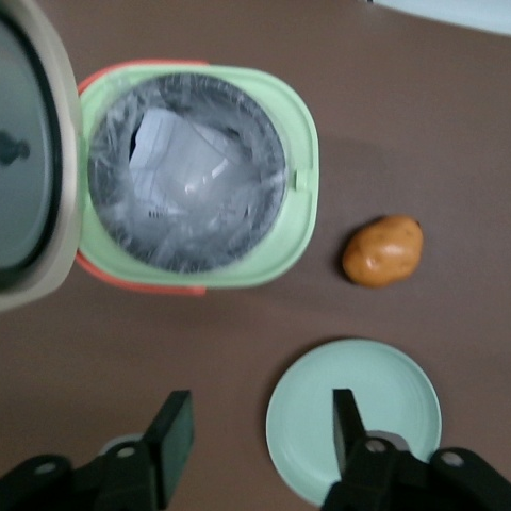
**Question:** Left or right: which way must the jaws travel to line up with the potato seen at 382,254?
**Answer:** right

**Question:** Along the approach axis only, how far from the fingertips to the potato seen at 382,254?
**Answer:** 10.7 in

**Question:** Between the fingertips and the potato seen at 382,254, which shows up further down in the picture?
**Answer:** the fingertips

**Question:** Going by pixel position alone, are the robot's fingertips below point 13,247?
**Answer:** yes

